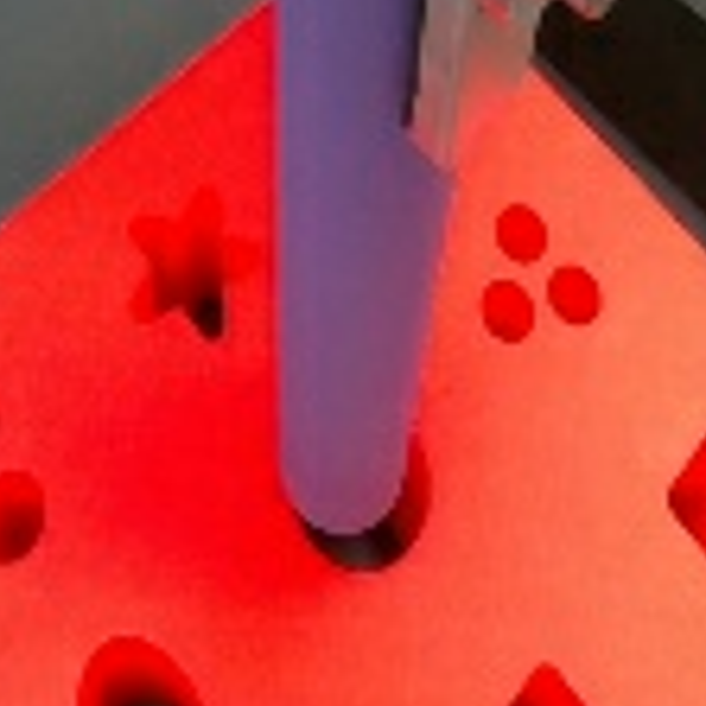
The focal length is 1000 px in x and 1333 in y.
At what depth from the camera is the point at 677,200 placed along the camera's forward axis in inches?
13.91

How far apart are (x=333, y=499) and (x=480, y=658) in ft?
0.149

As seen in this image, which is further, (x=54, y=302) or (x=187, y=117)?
(x=187, y=117)

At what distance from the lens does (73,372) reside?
10.05 inches

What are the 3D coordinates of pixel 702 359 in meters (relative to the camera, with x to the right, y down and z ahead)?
(0.094, 0.001, 0.274)

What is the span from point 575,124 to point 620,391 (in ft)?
0.213

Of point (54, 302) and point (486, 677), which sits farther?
point (54, 302)

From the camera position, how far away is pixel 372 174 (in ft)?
0.508

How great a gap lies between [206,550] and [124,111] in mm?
149

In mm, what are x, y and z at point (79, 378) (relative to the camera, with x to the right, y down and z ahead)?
(-70, 5, 255)

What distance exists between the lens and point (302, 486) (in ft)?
0.763

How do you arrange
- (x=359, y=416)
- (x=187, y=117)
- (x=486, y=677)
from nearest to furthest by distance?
(x=359, y=416), (x=486, y=677), (x=187, y=117)

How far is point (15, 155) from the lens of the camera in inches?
13.16

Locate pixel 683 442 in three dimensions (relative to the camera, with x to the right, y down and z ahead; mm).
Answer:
(85, 17, 265)

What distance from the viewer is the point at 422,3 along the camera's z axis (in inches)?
5.23

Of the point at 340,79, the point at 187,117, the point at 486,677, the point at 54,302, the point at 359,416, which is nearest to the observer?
the point at 340,79

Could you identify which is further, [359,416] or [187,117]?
[187,117]

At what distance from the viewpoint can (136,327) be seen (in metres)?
0.261

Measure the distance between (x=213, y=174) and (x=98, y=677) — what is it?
0.105 m

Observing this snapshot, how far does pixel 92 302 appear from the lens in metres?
0.262

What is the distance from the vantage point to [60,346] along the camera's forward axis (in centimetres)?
25.7

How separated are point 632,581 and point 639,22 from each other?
0.486ft

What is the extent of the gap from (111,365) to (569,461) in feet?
0.389
